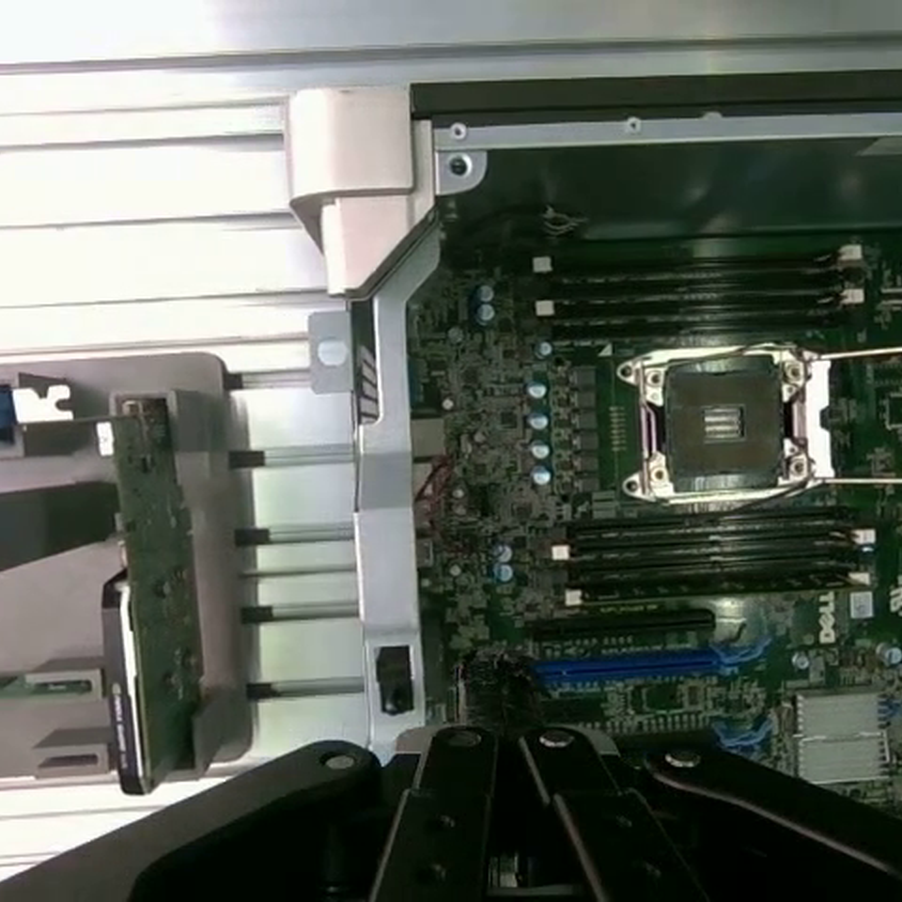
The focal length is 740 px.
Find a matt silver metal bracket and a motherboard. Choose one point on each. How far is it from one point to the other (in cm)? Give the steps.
Matt silver metal bracket: at (359, 158), depth ~ 20.6 cm
Motherboard: at (705, 470), depth ~ 36.1 cm
Offset across the image ~ 17.2 cm
Depth offset = 36.1 - 20.6 = 15.5 cm
Distance = sqrt(offset across the image**2 + depth offset**2) = sqrt(17.2**2 + 15.5**2) = 23.2 cm
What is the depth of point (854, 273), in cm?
35.0
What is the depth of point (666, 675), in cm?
36.5
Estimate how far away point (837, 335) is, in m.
0.361
